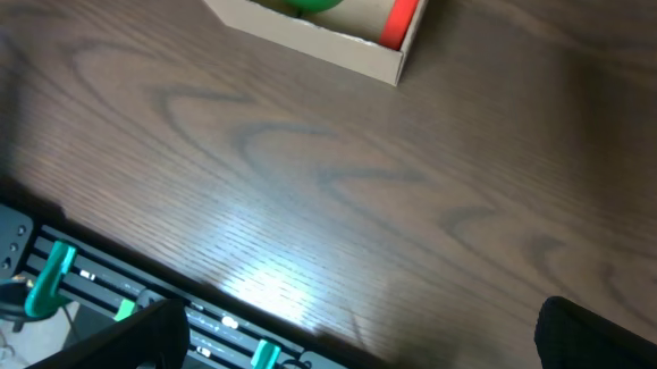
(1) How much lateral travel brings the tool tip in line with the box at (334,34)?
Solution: Just about 2.2 cm to the left.
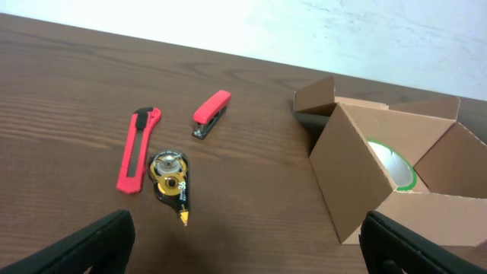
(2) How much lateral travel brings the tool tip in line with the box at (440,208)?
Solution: Just about 19.0 cm to the right.
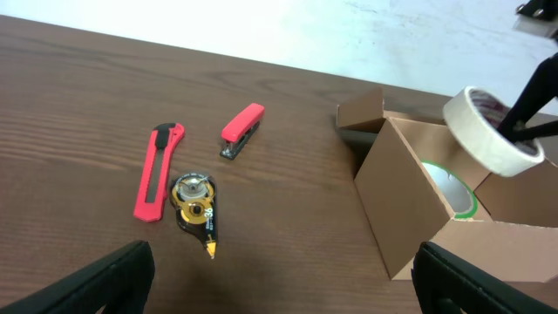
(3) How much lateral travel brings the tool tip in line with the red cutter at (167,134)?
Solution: Just about 13.7 cm to the left.
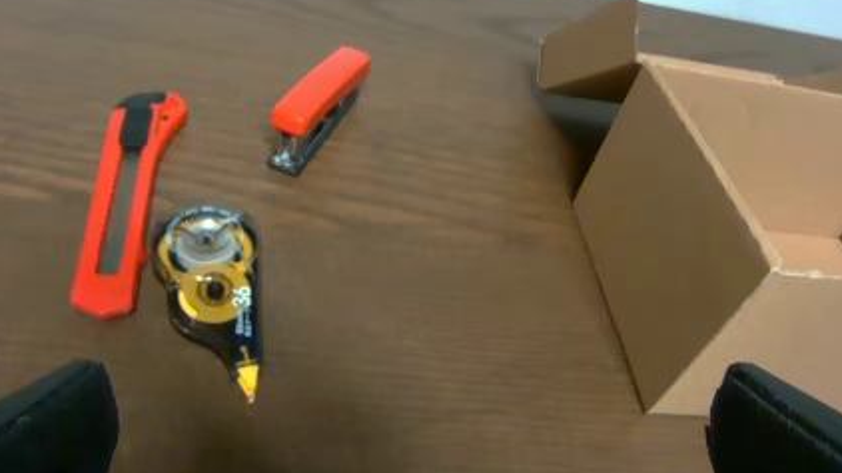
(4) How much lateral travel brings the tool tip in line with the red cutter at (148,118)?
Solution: Just about 13.7 cm to the left.
